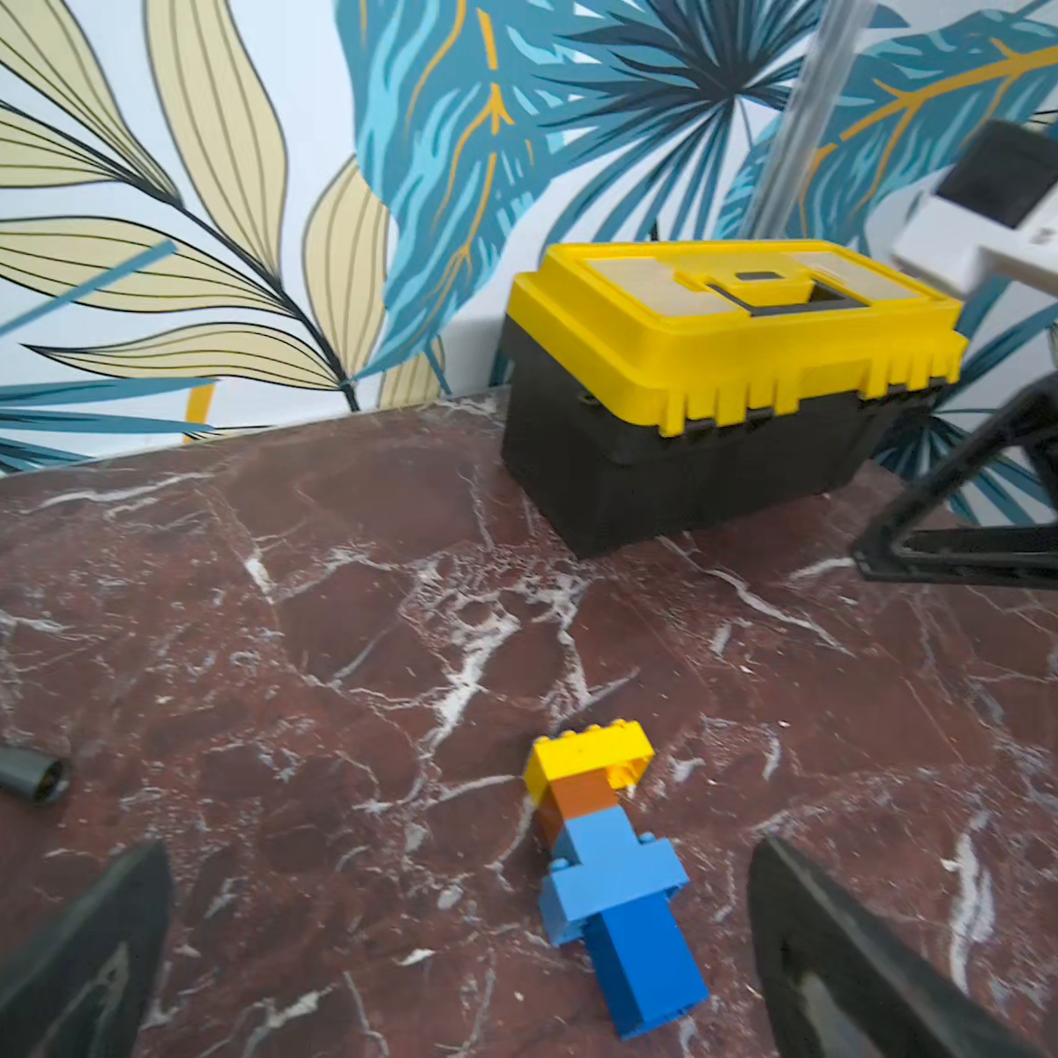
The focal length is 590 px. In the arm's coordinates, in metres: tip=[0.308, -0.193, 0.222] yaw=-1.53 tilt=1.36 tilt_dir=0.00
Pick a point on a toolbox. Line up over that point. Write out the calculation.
Toolbox: at (722, 368)
Going straight down, the gripper lands: below the picture
Offset right in the picture ≈ 0.180 m
Offset up in the picture ≈ 0.307 m
Picture right, in the arm's axes = (cos(yaw), sin(yaw)) = (cos(-1.53), sin(-1.53)) = (0.041, -0.999)
Picture up, in the arm's axes = (-sin(yaw), cos(yaw)) = (0.999, 0.041)
Move = offset right × picture right + offset up × picture up = 0.180 × (0.041, -0.999) + 0.307 × (0.999, 0.041) = (0.314, -0.167) m
Target = tip + move = (0.308, -0.193) + (0.314, -0.167) = (0.622, -0.360) m
Distance to move = √(0.314² + (-0.167)²) = 0.356 m
Already lined up (within 0.02 m)? 0.356 ≥ 0.02, so no
